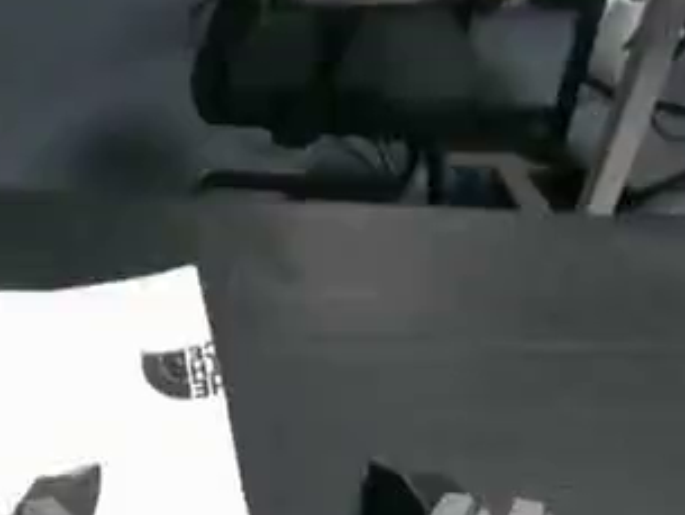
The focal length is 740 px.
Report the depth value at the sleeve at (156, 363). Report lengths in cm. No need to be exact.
25 centimeters
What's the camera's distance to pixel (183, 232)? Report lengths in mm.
326 millimeters
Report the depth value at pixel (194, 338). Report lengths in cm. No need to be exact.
27 centimeters
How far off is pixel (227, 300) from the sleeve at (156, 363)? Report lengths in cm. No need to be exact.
5 centimeters
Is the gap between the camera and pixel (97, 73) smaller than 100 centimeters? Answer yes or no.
No
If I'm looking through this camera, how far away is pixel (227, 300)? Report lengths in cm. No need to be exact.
29 centimeters
